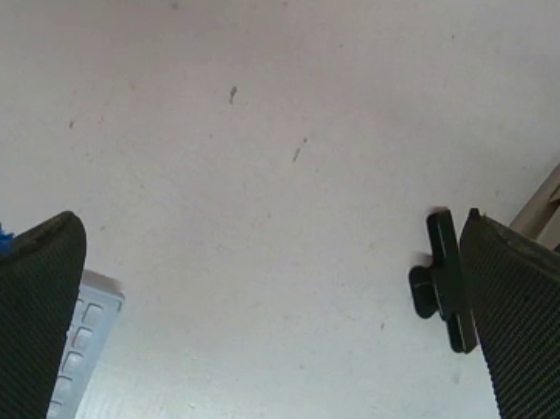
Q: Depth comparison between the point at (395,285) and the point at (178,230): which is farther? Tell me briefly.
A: The more distant is the point at (395,285).
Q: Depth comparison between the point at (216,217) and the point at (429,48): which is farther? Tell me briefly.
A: The more distant is the point at (429,48).
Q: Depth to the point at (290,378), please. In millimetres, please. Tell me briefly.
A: 390 millimeters, roughly.
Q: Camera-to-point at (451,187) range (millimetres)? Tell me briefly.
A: About 438 millimeters from the camera.
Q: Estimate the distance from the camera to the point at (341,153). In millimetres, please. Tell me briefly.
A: Looks like 401 millimeters.
